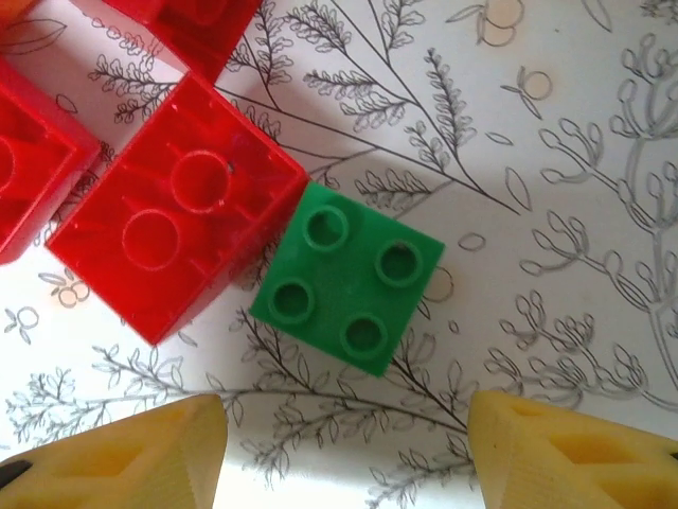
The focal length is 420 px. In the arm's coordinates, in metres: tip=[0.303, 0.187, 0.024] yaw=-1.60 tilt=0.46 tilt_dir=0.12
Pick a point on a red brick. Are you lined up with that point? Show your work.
Red brick: pixel (175, 217)
Going straight down, the gripper lands at: (350, 393)
Gap right in the image: about -0.034 m
Gap up in the image: about 0.043 m
Image right, in the arm's axes = (cos(yaw), sin(yaw)) = (cos(-1.60), sin(-1.60)) = (-0.029, -1.000)
Image up, in the arm's axes = (-sin(yaw), cos(yaw)) = (1.000, -0.029)
Move = gap right * image right + gap up * image up = -0.034 * (-0.029, -1.000) + 0.043 * (1.000, -0.029) = (0.044, 0.033) m
Target = tip + move = (0.303, 0.187) + (0.044, 0.033) = (0.347, 0.220) m
Length of the move = sqrt(0.044^2 + 0.033^2) = 0.055 m
Lined up (within 0.02 m)? 0.055 >= 0.02, so no
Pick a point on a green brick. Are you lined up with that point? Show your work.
Green brick: pixel (348, 278)
Going straight down, the gripper lands at: (350, 393)
Gap right in the image: about 0.001 m
Gap up in the image: about 0.031 m
Image right, in the arm's axes = (cos(yaw), sin(yaw)) = (cos(-1.60), sin(-1.60)) = (-0.029, -1.000)
Image up, in the arm's axes = (-sin(yaw), cos(yaw)) = (1.000, -0.029)
Move = gap right * image right + gap up * image up = 0.001 * (-0.029, -1.000) + 0.031 * (1.000, -0.029) = (0.031, -0.002) m
Target = tip + move = (0.303, 0.187) + (0.031, -0.002) = (0.334, 0.185) m
Length of the move = sqrt(0.031^2 + (-0.002)^2) = 0.031 m
Lined up (within 0.02 m)? 0.031 >= 0.02, so no
